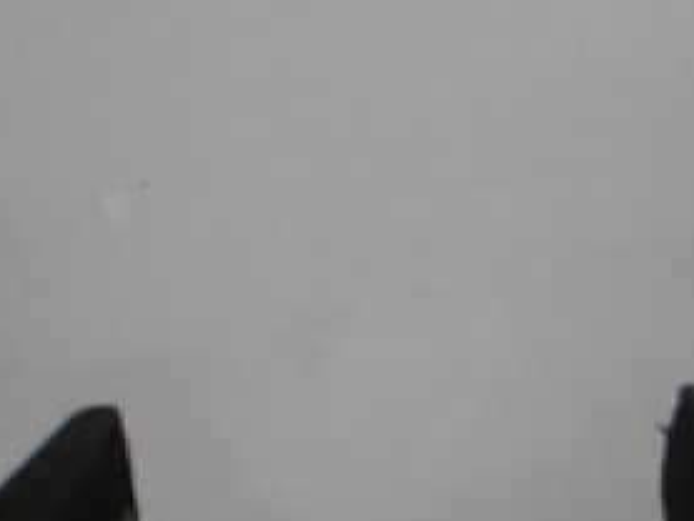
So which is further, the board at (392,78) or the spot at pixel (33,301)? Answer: Probably the spot at pixel (33,301).
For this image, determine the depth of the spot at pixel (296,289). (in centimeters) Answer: About 36.5 centimeters.
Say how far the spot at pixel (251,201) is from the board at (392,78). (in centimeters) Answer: That's roughly 5.9 centimeters.
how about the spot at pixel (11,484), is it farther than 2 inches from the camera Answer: Yes.
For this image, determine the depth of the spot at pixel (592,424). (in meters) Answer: About 0.317 meters.
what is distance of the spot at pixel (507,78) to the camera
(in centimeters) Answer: I'd say 33.4 centimeters.
